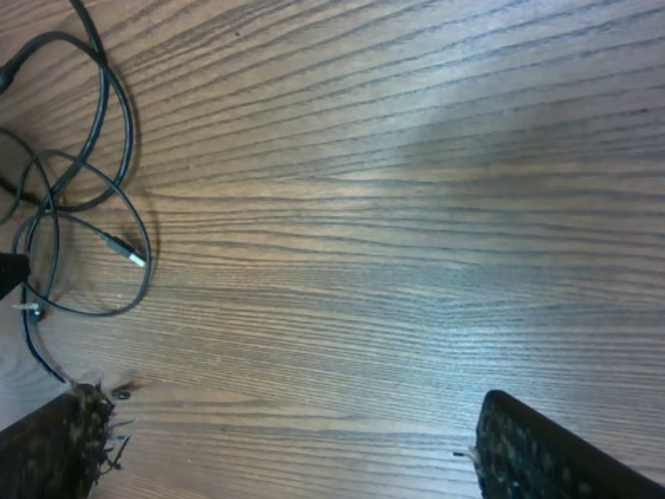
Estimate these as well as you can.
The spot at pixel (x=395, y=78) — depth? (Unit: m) 0.227
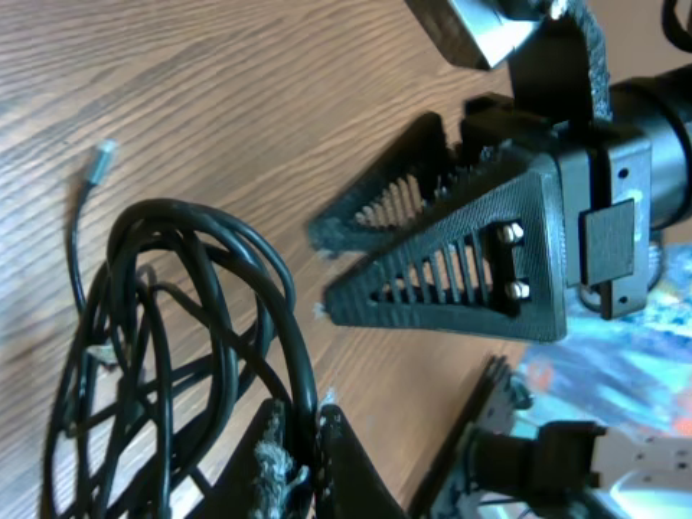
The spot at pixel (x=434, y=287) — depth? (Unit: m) 0.163
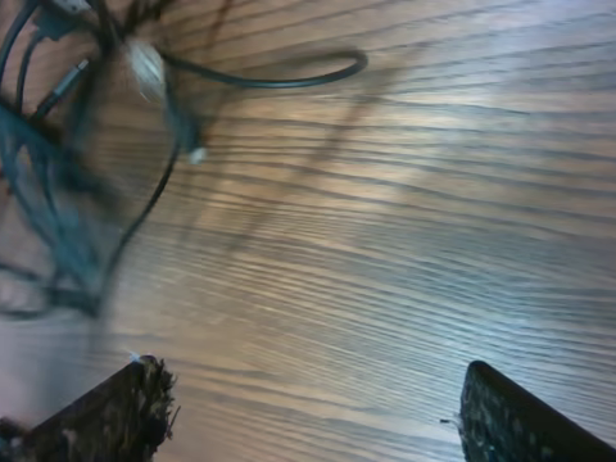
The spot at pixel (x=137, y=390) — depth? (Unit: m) 0.082
